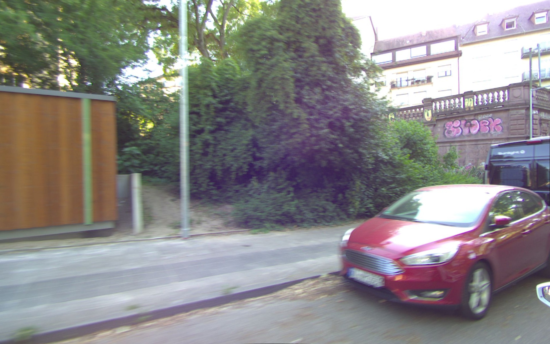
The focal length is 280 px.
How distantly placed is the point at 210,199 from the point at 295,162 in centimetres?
311

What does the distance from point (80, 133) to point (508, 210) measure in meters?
8.04

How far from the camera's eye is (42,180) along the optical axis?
19.2ft

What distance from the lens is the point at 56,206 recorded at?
5.96 m

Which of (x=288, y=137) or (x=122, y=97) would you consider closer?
(x=288, y=137)

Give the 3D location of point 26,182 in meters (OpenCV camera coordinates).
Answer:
(-5.07, 0.16, 5.71)

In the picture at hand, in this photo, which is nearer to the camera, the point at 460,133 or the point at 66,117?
the point at 66,117

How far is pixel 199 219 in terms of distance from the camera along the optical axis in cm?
777

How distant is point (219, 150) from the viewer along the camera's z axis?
9.17 m

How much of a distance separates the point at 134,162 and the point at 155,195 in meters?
3.44

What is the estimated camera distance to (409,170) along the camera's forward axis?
1114cm

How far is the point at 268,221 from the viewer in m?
7.93

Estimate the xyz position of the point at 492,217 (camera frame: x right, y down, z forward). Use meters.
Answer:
(2.73, 0.53, 3.58)

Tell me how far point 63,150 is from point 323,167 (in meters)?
8.47

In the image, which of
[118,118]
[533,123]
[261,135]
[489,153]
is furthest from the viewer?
[533,123]

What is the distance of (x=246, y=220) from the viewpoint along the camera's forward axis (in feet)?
25.4

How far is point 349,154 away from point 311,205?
1958mm

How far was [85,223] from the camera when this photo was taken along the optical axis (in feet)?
20.3

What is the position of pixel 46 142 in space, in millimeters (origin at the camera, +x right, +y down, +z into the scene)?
(-4792, -629, 5859)

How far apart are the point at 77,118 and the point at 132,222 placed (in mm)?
2476

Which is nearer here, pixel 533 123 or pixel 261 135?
pixel 261 135

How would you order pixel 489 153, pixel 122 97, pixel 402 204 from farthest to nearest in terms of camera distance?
pixel 122 97 > pixel 489 153 > pixel 402 204

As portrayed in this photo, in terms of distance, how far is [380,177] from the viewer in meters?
11.0
